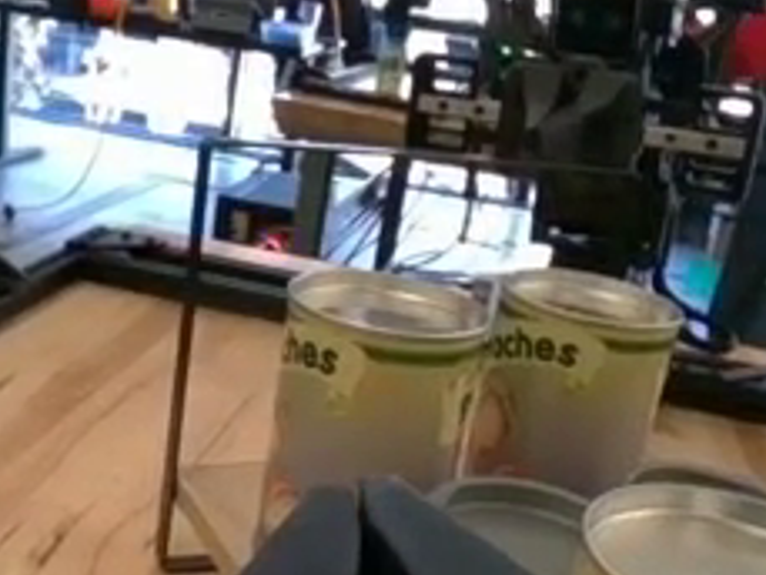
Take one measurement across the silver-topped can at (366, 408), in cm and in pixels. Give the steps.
Actual span ≈ 6.2 cm
Endpoints: (275, 397), (464, 421)
Span in pixels = √((464 - 275)² + (421 - 397)²) = 191 px
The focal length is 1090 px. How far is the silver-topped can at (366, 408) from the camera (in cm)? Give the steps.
Depth = focal length · actual span / span in pixels = 1090 · 6.2 / 191 = 35.4 cm
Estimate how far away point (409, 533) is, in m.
0.090
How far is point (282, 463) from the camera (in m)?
0.367
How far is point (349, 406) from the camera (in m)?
0.341
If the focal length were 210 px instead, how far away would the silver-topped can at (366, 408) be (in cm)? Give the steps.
Depth = focal length · actual span / span in pixels = 210 · 6.2 / 191 = 6.8 cm
